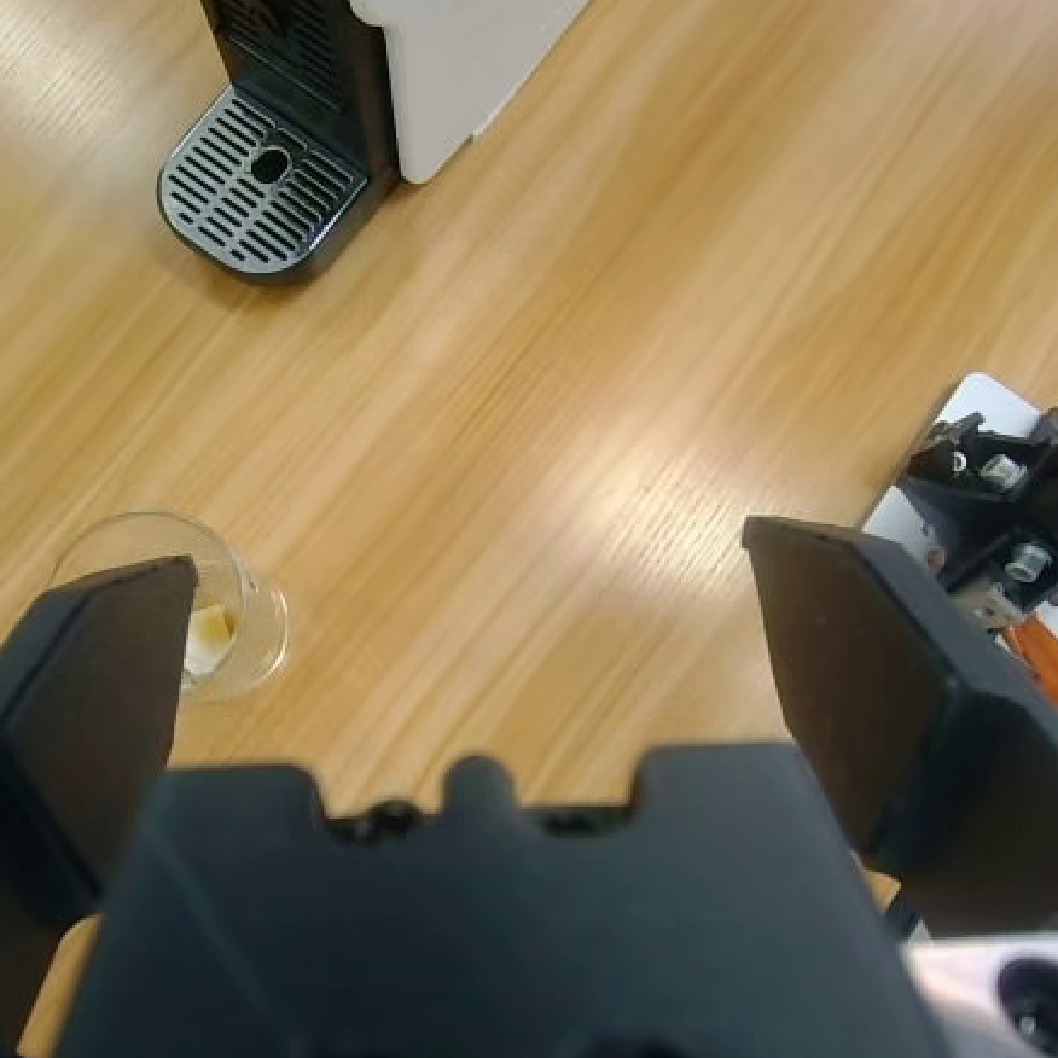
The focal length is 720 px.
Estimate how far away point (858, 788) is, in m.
0.088
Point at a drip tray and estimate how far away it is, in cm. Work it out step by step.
Location: (254, 194)
Edge pixels: (181, 144), (324, 239)
Size in the image = sqrt((324 - 181)**2 + (239 - 144)**2) = 172 px
Physical size ~ 8.3 cm
Distance = focal length * physical size / size in the image = 720 * 8.3 / 172 = 34.7 cm
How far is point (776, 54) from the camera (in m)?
0.373
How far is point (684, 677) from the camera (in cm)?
33.7
